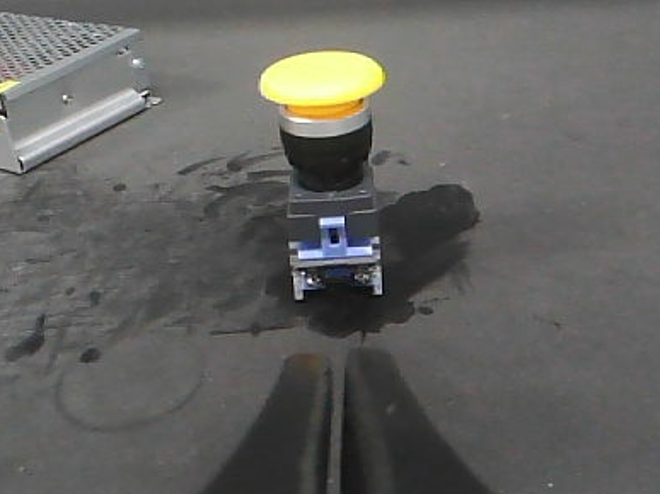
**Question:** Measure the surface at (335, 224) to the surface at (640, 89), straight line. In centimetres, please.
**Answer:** Approximately 22.9 centimetres

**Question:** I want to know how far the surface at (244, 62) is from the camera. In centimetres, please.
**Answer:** Approximately 50.5 centimetres

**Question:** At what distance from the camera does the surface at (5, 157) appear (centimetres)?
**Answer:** Approximately 38.8 centimetres

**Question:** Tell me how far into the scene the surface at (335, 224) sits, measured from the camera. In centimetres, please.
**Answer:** Approximately 26.5 centimetres

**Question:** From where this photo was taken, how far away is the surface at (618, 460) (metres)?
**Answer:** Approximately 0.215 metres

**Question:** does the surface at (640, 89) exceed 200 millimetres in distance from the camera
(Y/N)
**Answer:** Y

